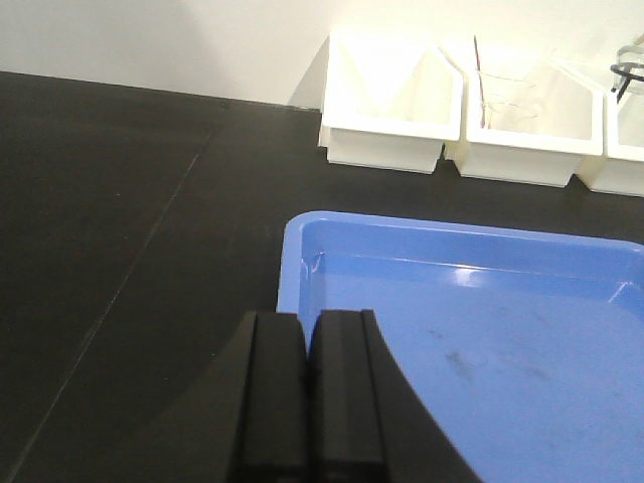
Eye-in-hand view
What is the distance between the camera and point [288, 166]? 23.5 in or so.
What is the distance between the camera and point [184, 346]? 13.4 in or so.
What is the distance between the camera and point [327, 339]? 3.8 in or so.
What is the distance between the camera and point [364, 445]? 2.9 in or so.
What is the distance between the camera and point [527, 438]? 12.1 in or so.
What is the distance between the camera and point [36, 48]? 29.5 in or so.
